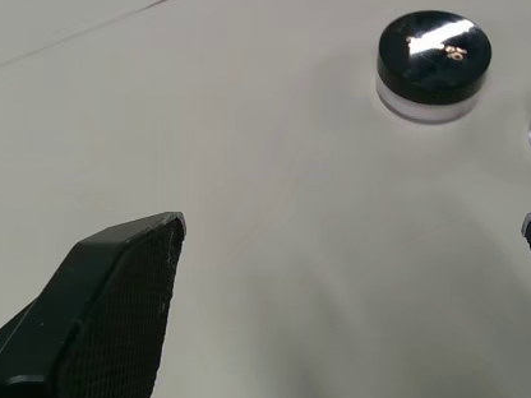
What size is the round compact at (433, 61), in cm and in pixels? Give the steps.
Real size: about 5.6 cm
Endpoints: (430, 123), (437, 12)
Apparent size = sqrt((437 - 430)^2 + (123 - 12)^2) = 111 px
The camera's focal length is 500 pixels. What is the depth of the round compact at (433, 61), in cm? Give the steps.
Depth = focal length * real size / apparent size = 500 * 5.6 / 111 = 25.2 cm
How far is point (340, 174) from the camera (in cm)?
22.8
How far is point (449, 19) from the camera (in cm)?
24.5
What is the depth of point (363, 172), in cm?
22.8
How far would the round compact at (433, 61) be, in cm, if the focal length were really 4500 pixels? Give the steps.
Depth = focal length * real size / apparent size = 4500 * 5.6 / 111 = 227.0 cm
